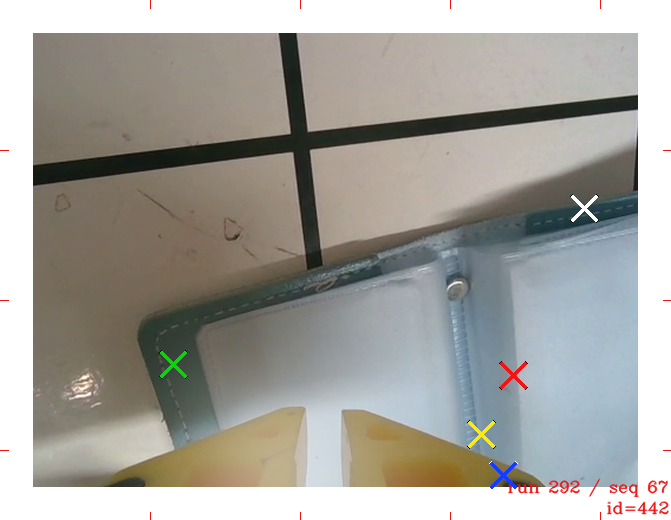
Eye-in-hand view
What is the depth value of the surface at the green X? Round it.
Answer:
4 inches
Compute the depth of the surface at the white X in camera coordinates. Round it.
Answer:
5 inches
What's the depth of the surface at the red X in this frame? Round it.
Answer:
5 inches
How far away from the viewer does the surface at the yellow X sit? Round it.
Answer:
5 inches
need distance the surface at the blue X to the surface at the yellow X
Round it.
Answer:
3 inches
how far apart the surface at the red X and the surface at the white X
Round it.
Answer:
2 inches
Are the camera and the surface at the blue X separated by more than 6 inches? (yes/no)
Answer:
no
